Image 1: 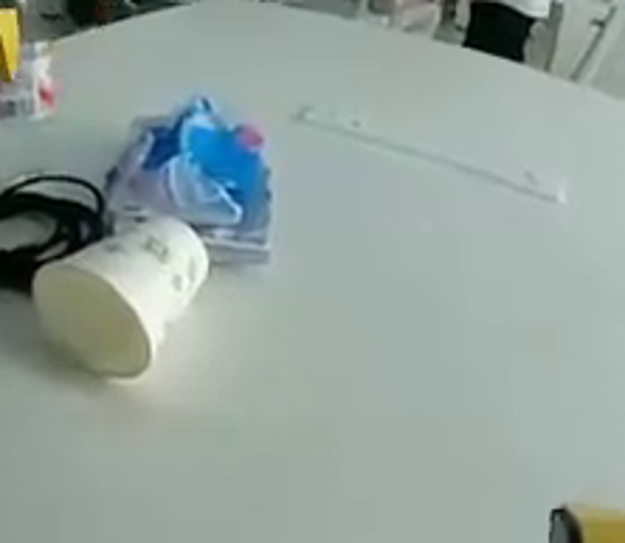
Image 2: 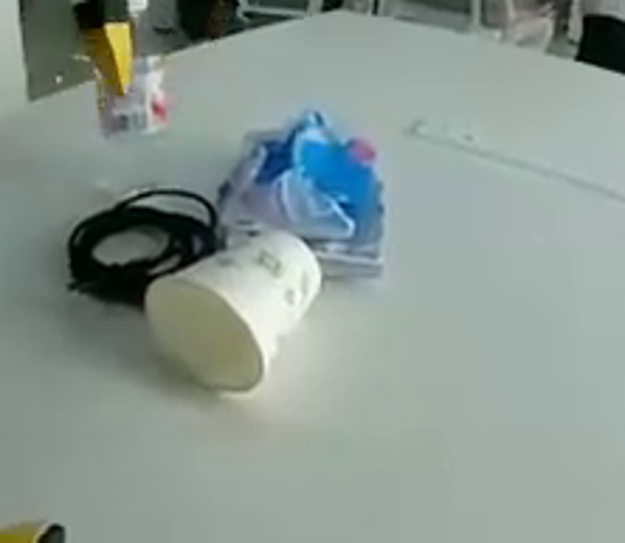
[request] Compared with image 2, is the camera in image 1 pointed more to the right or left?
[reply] right
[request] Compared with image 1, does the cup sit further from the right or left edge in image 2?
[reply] left
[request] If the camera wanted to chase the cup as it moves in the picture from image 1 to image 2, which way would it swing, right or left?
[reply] right
